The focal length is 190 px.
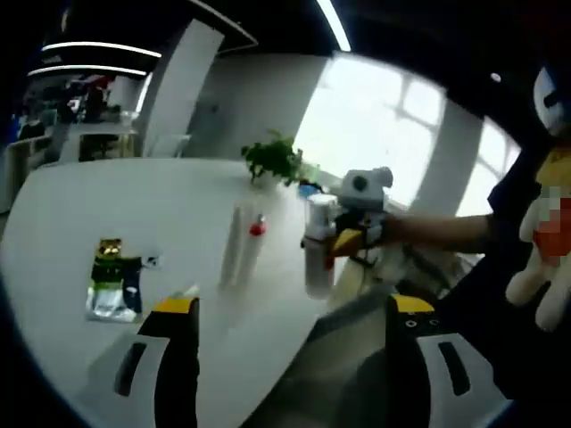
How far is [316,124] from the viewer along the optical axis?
2.40 meters

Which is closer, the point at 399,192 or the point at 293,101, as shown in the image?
the point at 399,192

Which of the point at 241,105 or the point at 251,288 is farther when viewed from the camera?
the point at 241,105

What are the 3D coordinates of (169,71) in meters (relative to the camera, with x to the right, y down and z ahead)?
(-1.681, -1.985, 1.683)

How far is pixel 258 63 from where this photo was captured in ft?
8.22

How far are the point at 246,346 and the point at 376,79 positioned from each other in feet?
9.51

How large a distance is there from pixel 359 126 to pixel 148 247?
2.52 m

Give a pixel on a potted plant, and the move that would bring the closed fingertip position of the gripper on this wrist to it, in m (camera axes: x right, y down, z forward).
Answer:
(272, 160), offset (-0.092, -0.337, 0.885)

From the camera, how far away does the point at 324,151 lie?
244.2 cm

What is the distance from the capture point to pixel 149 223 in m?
0.42

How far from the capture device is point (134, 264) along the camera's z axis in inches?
11.10

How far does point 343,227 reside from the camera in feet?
0.90

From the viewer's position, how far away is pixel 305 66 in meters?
2.24

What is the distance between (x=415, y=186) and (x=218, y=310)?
2499mm

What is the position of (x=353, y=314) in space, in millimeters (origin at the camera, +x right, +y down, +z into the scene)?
(121, 192, 310)

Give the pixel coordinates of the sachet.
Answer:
(114, 282)

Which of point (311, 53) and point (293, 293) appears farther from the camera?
point (311, 53)

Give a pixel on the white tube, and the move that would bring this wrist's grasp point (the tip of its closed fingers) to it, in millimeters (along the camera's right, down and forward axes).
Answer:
(235, 245), offset (-91, 5, 188)

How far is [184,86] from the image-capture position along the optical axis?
2045mm

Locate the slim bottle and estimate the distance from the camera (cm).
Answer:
[256,236], 35.5 cm

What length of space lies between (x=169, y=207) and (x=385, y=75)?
2828 mm

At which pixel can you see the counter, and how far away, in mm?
[134, 205], 450 mm
